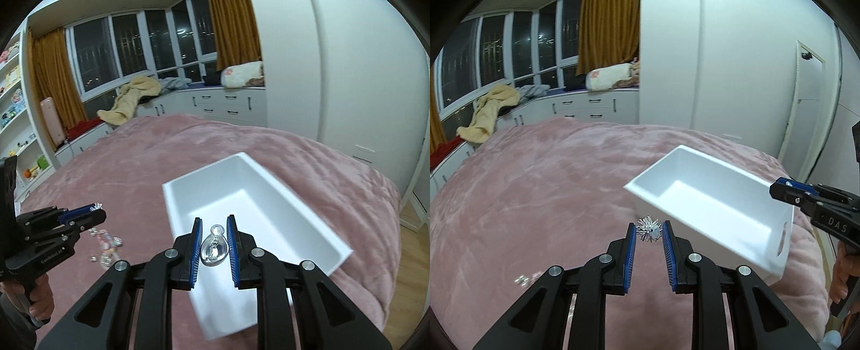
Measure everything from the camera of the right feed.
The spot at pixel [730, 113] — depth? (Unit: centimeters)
About 107.4 centimeters.
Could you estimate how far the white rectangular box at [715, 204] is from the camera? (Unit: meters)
The camera is 0.364 meters from the white rectangular box at [715, 204].
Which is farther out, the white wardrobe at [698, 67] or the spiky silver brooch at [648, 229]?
the white wardrobe
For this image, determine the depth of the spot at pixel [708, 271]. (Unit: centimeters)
Its depth is about 6.6 centimeters.
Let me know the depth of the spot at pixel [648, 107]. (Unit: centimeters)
About 108.3 centimeters from the camera.
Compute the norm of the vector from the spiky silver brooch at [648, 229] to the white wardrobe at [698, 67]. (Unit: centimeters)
roughly 121.4 centimeters
